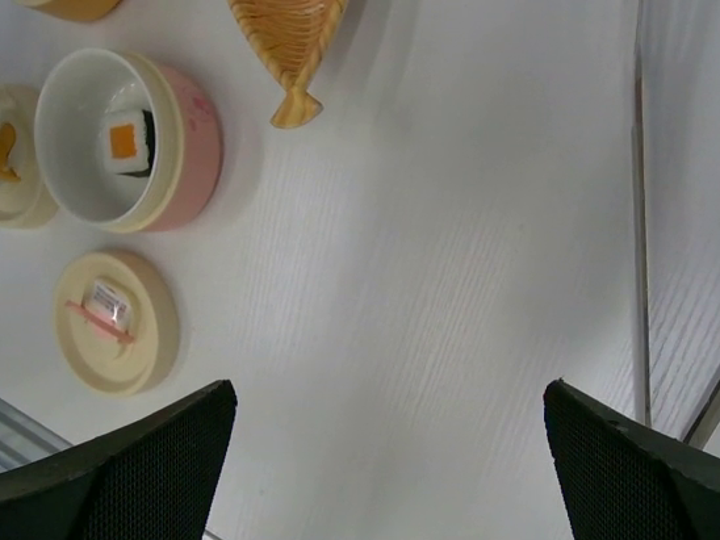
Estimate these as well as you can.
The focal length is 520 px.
[request] When the pink handle is dragged toward the photo's centre, which side of it trails, right or left?
(a) left
(b) right
[reply] (a) left
[request] With y pointing up, when moving the mouse from the pink handle to the sushi-like roll, is the vertical offset positive or negative?
(a) positive
(b) negative
[reply] (a) positive
[request] Placing a thin print of this photo face down on a lightbox and looking down through the paper, which side would the sushi-like roll appear on: right or left?
(a) left
(b) right
[reply] (b) right
